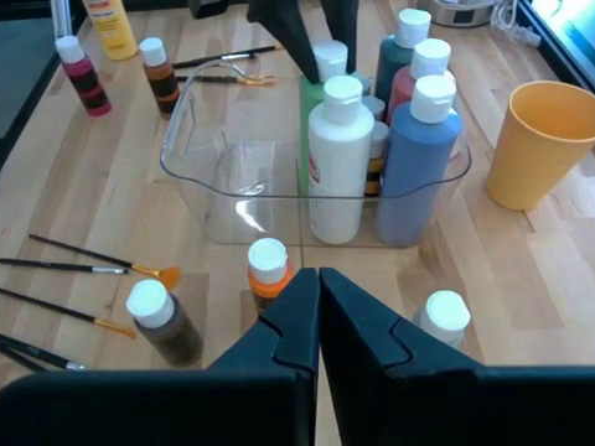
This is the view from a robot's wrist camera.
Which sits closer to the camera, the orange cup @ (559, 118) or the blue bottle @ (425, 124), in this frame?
The blue bottle is nearer the lens.
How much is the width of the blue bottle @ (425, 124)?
Maybe 4.3 centimetres.
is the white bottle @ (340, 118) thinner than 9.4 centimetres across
yes
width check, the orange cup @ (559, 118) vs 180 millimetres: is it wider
no
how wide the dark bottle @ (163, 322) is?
The dark bottle @ (163, 322): about 3.1 centimetres.
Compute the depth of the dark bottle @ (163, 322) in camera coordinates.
The camera is 26.7 centimetres from the dark bottle @ (163, 322).
